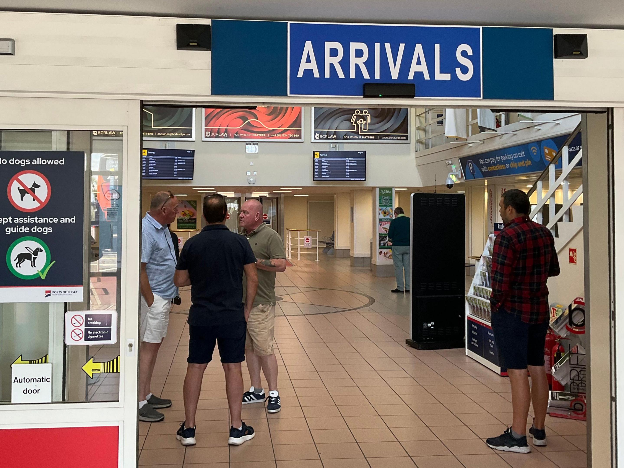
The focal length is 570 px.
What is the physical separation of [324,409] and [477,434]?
109 cm

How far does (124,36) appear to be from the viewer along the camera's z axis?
2.34 m

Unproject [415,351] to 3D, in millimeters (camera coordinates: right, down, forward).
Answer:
(1111, 1271, 6158)

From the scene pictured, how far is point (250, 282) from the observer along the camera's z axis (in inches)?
139

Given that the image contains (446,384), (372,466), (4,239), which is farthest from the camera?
(446,384)

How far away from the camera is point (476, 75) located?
100 inches

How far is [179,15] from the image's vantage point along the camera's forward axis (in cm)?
242

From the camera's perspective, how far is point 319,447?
3510 mm

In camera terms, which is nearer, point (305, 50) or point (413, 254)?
point (305, 50)

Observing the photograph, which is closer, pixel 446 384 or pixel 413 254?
pixel 446 384

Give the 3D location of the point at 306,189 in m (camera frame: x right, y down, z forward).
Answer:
(-0.15, -1.21, 15.25)

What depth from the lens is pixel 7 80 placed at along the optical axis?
89.5 inches

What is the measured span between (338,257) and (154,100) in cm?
1746

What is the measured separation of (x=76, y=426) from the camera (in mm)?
2338

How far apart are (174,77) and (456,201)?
15.4 ft

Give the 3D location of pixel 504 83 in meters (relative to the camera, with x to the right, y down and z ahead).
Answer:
(0.86, -0.67, 2.55)

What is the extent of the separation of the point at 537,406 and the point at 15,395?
9.65 feet

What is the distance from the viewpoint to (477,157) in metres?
10.5

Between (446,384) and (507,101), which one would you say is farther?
(446,384)

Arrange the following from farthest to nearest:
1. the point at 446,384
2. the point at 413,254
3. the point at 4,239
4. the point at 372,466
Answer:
the point at 413,254, the point at 446,384, the point at 372,466, the point at 4,239

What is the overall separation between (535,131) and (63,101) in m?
7.49

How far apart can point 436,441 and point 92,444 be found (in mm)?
2169

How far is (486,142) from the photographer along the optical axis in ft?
33.0
